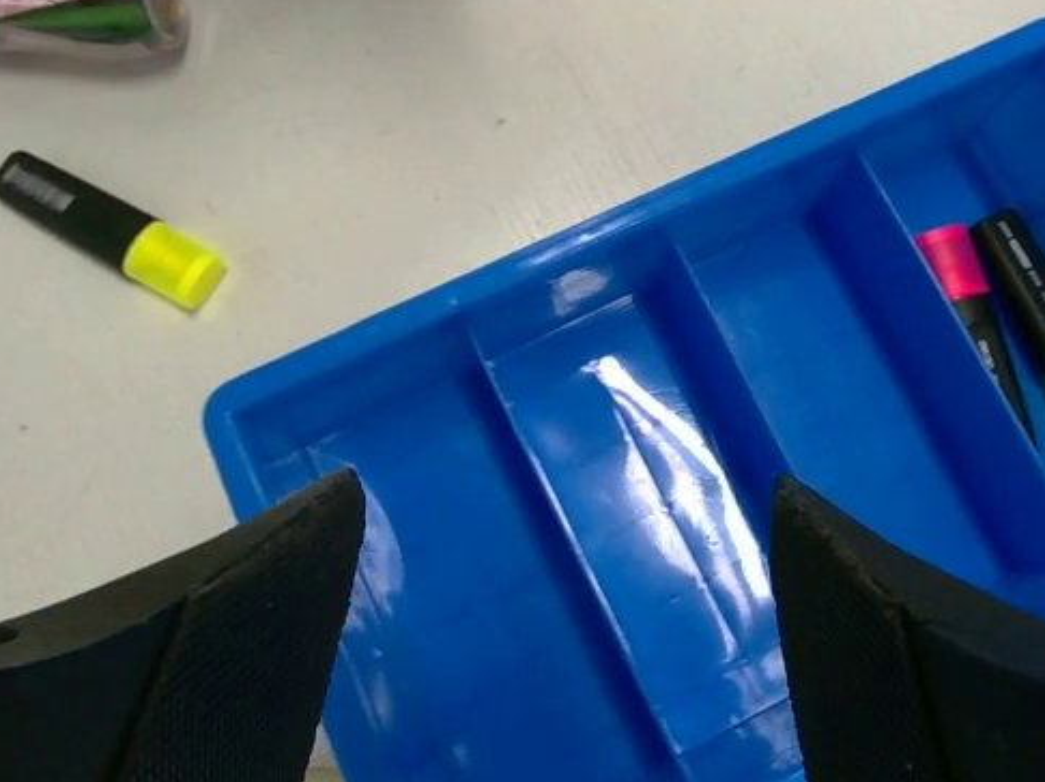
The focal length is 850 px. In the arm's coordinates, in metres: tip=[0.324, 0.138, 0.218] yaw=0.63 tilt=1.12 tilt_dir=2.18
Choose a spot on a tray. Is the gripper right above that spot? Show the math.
Tray: at (426, 334)
Where the gripper would land: (553, 551)
Gap right in the picture: about -0.046 m
Gap up in the picture: about 0.069 m
Picture right, in the arm's axes = (cos(yaw), sin(yaw)) = (cos(0.63), sin(0.63)) = (0.808, 0.589)
Picture up, in the arm's axes = (-sin(yaw), cos(yaw)) = (-0.589, 0.808)
Move = gap right * picture right + gap up * picture up = -0.046 * (0.808, 0.589) + 0.069 * (-0.589, 0.808) = (-0.078, 0.029) m
New position = tip + move = (0.324, 0.138) + (-0.078, 0.029) = (0.246, 0.167) m
Length of the move = sqrt((-0.078)^2 + 0.029^2) = 0.083 m
Lined up (within 0.02 m)? 0.083 >= 0.02, so no
